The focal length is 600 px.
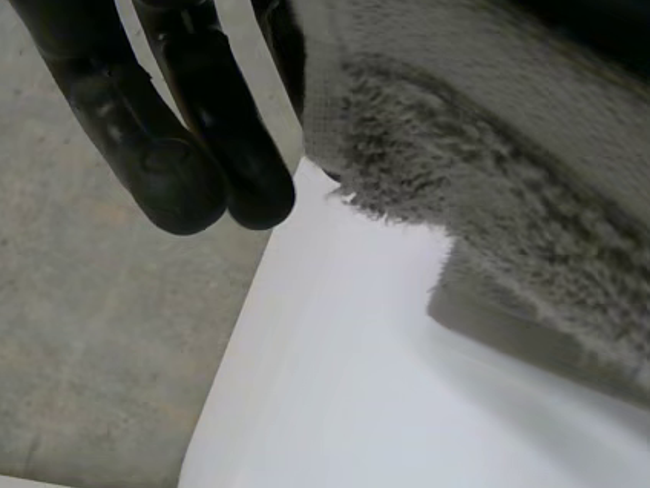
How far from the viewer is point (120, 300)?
22.61 inches

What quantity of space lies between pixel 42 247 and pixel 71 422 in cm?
17.0

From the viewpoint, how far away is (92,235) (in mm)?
556

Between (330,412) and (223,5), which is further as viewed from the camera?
(223,5)

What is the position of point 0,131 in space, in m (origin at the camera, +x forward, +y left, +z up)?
(0.519, 0.274, 0.096)

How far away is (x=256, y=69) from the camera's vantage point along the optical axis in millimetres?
579

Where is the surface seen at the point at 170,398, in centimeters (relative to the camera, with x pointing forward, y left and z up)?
(60.6, 15.2, -15.3)

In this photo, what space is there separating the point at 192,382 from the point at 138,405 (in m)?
0.054

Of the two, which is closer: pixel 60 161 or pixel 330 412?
pixel 330 412

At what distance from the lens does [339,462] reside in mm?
333

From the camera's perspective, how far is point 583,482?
18.7 cm

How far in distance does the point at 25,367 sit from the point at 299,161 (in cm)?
31.7

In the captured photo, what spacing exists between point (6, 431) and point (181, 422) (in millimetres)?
155

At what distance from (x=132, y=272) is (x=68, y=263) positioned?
0.056m

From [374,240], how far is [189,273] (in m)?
0.259

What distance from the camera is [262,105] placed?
587 mm

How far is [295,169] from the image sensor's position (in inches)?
23.76

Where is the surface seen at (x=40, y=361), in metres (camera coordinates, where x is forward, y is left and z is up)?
(0.561, 0.259, -0.107)

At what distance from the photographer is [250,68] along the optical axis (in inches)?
22.73

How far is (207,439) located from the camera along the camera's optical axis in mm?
564
